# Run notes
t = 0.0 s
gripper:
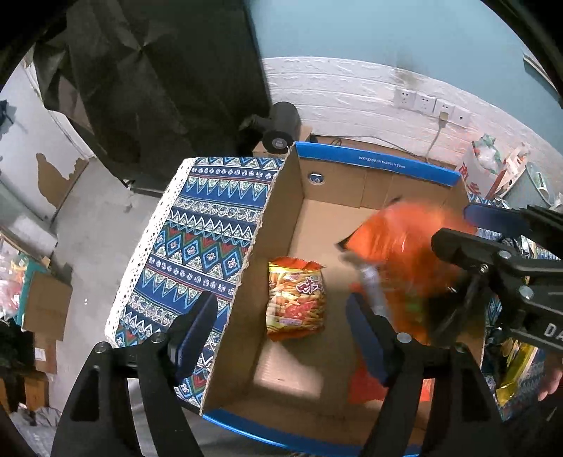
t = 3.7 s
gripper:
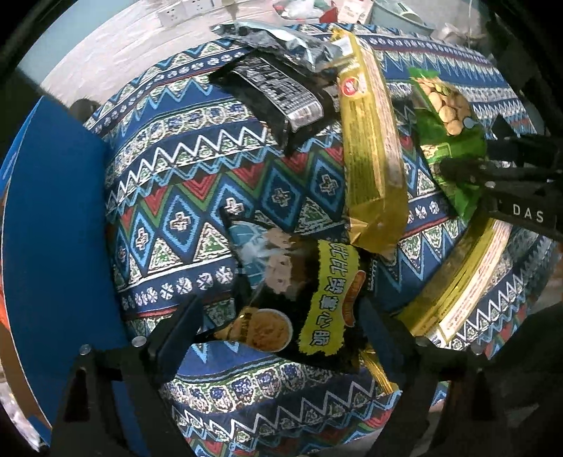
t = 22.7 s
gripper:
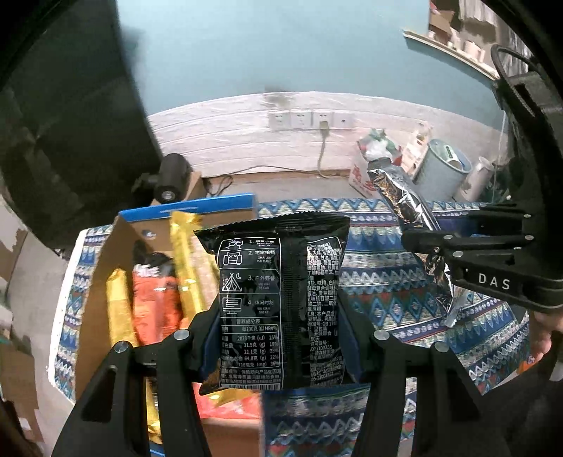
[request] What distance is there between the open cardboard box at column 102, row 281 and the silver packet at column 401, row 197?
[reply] distance from the open cardboard box at column 102, row 281 to the silver packet at column 401, row 197 is roughly 359 mm
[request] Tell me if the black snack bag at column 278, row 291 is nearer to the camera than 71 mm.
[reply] nope
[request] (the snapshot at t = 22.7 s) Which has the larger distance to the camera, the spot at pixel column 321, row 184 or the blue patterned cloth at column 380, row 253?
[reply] For the spot at pixel column 321, row 184 versus the blue patterned cloth at column 380, row 253, the deeper object is the spot at pixel column 321, row 184.
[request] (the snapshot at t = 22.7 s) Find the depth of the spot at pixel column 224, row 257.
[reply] Seen from the camera, the spot at pixel column 224, row 257 lies at a depth of 99 mm.
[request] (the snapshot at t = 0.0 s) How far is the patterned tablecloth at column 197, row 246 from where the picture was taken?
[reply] The z-distance from the camera to the patterned tablecloth at column 197, row 246 is 328 mm.
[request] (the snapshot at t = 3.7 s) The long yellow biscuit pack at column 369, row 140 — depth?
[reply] Seen from the camera, the long yellow biscuit pack at column 369, row 140 lies at a depth of 118 mm.
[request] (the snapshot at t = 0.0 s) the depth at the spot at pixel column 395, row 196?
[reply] The spot at pixel column 395, row 196 lies at roughly 267 mm from the camera.
